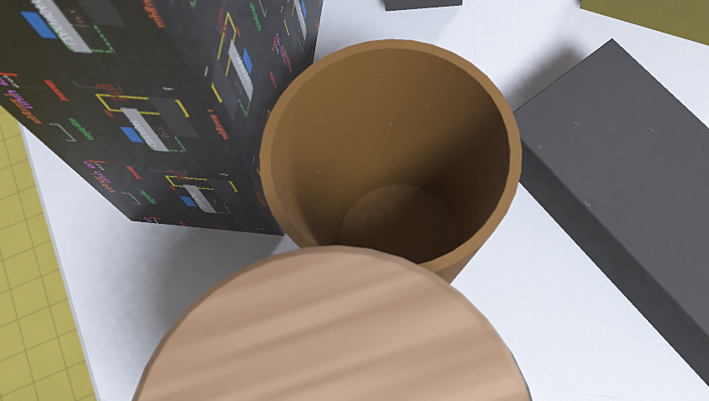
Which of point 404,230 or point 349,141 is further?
point 404,230

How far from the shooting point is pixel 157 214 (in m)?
0.280

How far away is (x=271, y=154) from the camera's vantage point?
8.16 inches

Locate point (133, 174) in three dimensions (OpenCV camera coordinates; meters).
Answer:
(-0.070, -0.008, 0.241)

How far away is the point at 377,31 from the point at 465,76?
0.110 meters

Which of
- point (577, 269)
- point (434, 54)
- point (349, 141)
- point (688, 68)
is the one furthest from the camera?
point (688, 68)

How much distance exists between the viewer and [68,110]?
7.87 inches

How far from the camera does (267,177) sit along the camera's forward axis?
0.204 metres

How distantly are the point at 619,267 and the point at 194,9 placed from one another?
6.51 inches

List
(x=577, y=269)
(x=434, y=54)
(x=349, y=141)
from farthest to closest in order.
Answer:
(x=577, y=269) → (x=349, y=141) → (x=434, y=54)

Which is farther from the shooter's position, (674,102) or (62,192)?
(62,192)

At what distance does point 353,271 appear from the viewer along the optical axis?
5.82 inches

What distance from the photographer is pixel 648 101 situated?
25.9 centimetres

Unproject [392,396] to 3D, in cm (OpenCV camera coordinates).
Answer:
(0.7, 3.6, 13.9)

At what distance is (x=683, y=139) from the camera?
9.97 inches

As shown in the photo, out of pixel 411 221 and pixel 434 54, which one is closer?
pixel 434 54

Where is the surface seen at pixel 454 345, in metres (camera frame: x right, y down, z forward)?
(0.019, 0.027, 0.141)

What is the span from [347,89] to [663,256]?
0.113 metres

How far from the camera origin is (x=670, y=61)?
298 mm

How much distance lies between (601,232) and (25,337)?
3.552 feet

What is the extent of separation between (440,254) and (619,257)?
6.2cm

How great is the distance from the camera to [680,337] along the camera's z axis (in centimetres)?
24.9

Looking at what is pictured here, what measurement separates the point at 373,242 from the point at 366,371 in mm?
139
